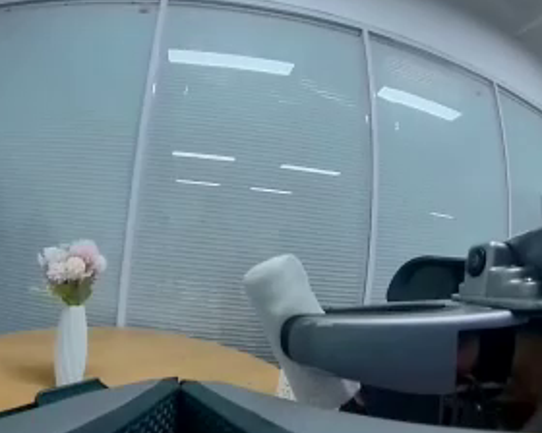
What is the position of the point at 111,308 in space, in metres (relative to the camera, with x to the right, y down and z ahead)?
(-0.658, 0.396, 1.070)

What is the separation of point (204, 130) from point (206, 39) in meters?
0.51

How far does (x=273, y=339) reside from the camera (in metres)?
0.15

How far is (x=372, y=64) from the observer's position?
5.203ft

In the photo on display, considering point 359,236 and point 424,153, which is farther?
point 424,153

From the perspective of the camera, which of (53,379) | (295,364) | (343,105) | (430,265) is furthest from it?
(343,105)

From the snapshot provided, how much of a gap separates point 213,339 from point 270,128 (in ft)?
3.21

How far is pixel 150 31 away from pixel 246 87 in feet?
1.90

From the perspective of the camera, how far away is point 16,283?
0.95 m

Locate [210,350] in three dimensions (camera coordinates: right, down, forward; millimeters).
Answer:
(-205, 495, 993)

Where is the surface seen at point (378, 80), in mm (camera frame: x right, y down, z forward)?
(615, -741, 1579)

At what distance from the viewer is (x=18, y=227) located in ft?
3.22

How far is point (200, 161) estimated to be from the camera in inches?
48.97

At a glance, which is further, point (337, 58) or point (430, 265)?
point (337, 58)

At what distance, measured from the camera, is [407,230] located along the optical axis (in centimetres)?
150.8

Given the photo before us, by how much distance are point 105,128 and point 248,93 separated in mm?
688

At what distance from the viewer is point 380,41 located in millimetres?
1635

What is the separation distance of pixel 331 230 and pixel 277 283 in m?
1.26

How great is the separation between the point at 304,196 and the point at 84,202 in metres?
0.99

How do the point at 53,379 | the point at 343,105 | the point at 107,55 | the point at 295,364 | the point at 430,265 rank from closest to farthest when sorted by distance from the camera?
1. the point at 295,364
2. the point at 53,379
3. the point at 430,265
4. the point at 107,55
5. the point at 343,105

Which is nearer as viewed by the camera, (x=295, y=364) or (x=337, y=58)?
(x=295, y=364)

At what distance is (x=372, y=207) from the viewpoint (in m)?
1.46

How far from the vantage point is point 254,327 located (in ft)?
4.04
